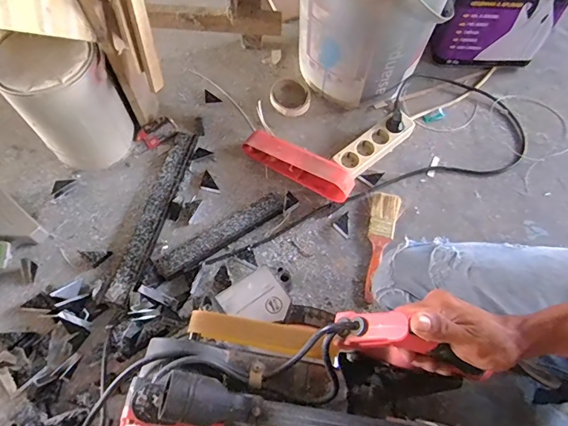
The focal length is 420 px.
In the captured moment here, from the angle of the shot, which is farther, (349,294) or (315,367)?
(349,294)

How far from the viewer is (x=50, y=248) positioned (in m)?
0.789

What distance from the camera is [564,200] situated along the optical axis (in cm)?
84.4

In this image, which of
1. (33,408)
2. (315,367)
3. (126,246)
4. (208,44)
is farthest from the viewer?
(208,44)

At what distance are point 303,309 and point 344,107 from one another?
47.1cm

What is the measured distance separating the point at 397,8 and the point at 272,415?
2.083ft

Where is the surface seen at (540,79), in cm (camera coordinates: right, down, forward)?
(58.7, -30.5, 95.7)

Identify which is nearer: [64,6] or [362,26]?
[64,6]

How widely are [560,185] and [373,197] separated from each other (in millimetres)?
389

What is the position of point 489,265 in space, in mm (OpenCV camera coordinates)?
(277, 71, 567)

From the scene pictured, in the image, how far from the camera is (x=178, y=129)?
2.953ft

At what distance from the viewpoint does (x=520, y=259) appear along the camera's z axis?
56.0 centimetres

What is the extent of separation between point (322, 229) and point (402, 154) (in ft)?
0.799

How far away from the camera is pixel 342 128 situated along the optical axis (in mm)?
918

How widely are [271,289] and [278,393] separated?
0.779 feet

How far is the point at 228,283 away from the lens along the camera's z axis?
2.497 feet

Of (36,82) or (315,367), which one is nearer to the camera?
(315,367)

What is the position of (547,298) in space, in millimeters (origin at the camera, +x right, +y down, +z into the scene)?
(328, 107, 523)

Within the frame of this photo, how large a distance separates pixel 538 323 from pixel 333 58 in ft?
2.018

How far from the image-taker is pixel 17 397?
67.2 cm

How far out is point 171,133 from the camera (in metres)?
0.897

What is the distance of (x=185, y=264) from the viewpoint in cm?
76.0

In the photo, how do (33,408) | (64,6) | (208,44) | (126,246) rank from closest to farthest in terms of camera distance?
(64,6) < (33,408) < (126,246) < (208,44)
